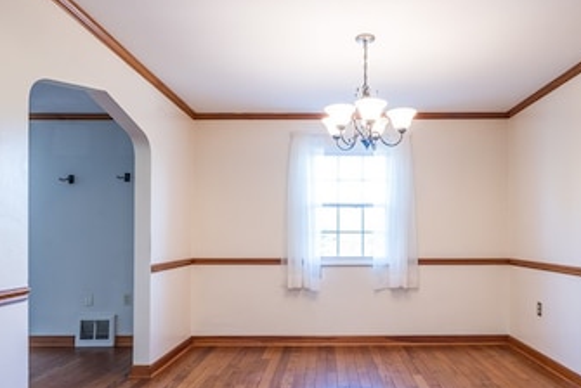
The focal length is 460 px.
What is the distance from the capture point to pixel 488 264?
4.55 metres

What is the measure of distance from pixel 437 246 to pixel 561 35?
7.70 ft

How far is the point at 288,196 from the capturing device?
4705 millimetres

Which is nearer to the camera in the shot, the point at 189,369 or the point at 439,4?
the point at 439,4

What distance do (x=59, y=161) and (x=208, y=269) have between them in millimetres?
1849

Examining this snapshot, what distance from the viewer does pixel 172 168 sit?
429 cm

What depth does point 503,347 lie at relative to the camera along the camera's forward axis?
4328mm

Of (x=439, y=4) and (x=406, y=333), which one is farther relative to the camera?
(x=406, y=333)

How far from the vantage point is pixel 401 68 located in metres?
3.46

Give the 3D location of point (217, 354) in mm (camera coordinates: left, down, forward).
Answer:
(688, 1564, 4370)

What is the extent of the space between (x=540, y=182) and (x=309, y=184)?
2153mm

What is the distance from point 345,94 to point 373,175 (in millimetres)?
1017

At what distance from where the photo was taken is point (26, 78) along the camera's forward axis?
235 centimetres

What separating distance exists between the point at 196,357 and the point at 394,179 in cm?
259

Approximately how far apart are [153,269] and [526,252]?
336 centimetres

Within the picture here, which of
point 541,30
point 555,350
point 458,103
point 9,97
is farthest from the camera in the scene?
point 458,103

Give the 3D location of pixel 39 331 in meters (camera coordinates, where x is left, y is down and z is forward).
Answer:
(2.51, 1.41, 4.75)

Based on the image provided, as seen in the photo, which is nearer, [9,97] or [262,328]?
[9,97]

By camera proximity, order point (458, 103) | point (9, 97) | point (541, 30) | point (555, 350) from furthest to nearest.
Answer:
1. point (458, 103)
2. point (555, 350)
3. point (541, 30)
4. point (9, 97)

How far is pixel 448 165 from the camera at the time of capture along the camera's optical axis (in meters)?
4.68

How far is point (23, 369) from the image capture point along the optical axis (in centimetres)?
223

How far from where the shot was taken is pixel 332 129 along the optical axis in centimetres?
310

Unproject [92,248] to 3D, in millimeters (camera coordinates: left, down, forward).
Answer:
(1980, 581, 4813)
